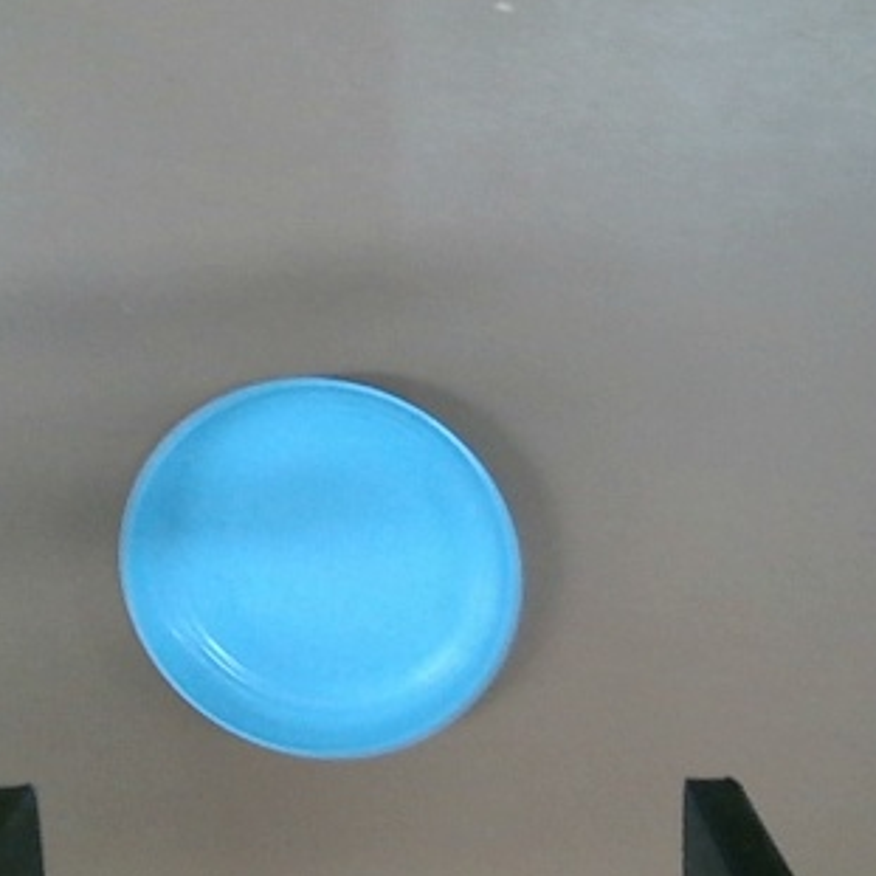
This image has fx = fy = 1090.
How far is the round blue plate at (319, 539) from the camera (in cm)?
54.4
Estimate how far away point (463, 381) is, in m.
0.54
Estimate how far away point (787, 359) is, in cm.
51.9
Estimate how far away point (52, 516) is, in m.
0.57
